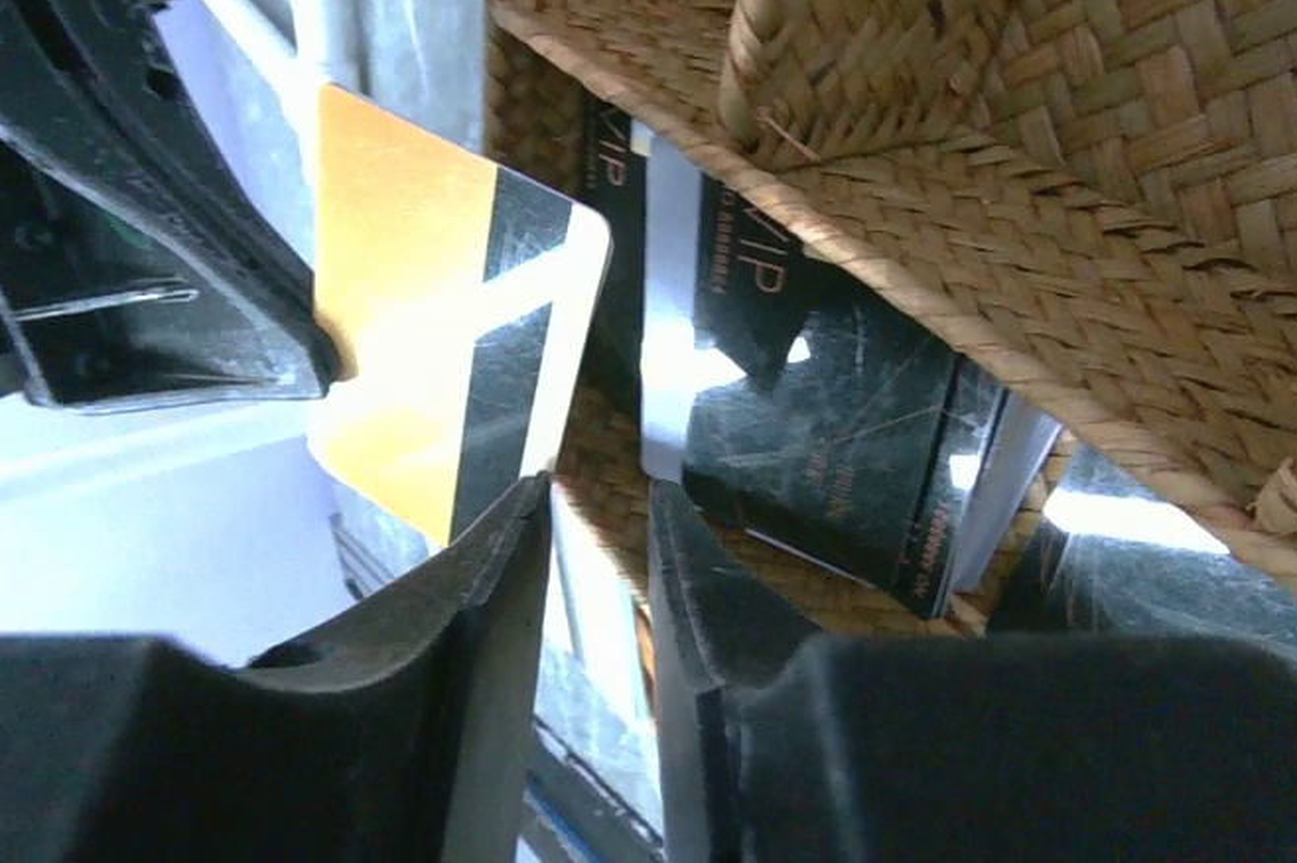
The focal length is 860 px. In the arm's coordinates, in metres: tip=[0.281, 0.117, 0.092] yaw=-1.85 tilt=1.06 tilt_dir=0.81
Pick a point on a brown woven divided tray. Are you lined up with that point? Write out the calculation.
Brown woven divided tray: pixel (1083, 119)
Going straight down, the gripper lands at: (830, 415)
Gap right in the image ≈ 0.025 m
Gap up in the image ≈ 0.060 m
Image right, in the arm's axes = (cos(yaw), sin(yaw)) = (cos(-1.85), sin(-1.85)) = (-0.276, -0.961)
Image up, in the arm's axes = (-sin(yaw), cos(yaw)) = (0.961, -0.276)
Move = gap right × image right + gap up × image up = 0.025 × (-0.276, -0.961) + 0.060 × (0.961, -0.276) = (0.051, -0.041) m
Goal = tip + move = (0.281, 0.117) + (0.051, -0.041) = (0.332, 0.076) m
Distance to move = √(0.051² + (-0.041)²) = 0.065 m
Lined up (within 0.02 m)? 0.065 ≥ 0.02, so no
